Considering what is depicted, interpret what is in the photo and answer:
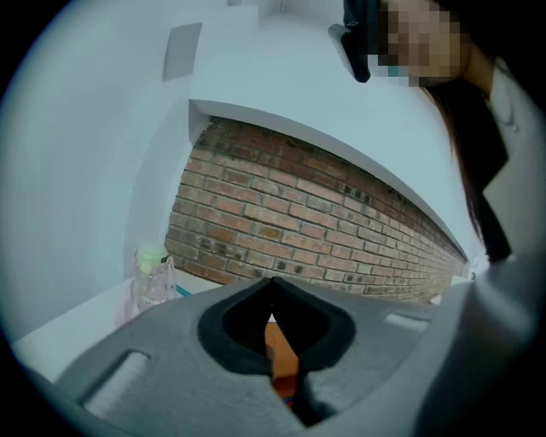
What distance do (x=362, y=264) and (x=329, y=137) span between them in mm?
623

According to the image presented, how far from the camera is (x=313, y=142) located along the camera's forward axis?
0.466 metres

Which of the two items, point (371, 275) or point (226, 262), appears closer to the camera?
point (226, 262)

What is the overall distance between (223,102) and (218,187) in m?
0.320

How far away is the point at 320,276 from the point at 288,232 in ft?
0.863

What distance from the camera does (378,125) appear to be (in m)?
0.437

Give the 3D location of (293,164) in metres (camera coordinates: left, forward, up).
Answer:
(-0.092, 0.532, 0.229)

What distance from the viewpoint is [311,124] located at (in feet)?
1.274

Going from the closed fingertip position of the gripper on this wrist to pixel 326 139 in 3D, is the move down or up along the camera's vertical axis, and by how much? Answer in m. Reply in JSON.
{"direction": "up", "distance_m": 0.347}

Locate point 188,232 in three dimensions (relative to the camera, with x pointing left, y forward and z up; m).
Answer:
(0.347, 0.472, -0.064)

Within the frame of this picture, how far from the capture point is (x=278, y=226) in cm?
52.2

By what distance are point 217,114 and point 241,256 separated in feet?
1.938

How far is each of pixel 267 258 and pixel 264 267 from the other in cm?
4.2

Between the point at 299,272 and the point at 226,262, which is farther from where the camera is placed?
the point at 299,272

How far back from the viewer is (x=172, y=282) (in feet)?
0.849

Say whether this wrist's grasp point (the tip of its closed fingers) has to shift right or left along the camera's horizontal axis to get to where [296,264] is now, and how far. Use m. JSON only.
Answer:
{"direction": "right", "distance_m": 0.094}

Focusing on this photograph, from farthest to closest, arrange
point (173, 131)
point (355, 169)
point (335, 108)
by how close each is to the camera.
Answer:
point (355, 169)
point (335, 108)
point (173, 131)

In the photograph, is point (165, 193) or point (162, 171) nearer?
point (162, 171)

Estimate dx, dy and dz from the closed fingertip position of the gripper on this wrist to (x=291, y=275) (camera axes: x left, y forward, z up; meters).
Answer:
(-0.073, 0.417, -0.200)

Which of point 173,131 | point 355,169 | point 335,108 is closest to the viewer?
point 173,131

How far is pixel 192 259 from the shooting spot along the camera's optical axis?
1.552ft

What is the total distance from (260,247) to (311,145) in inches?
20.28

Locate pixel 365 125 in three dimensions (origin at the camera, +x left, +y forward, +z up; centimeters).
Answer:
(-41.0, 42.4, 40.7)

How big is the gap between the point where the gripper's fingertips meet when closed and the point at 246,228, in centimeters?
41.0

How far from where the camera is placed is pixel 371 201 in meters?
0.587

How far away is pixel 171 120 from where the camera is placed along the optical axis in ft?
1.018

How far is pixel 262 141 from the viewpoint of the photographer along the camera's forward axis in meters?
0.514
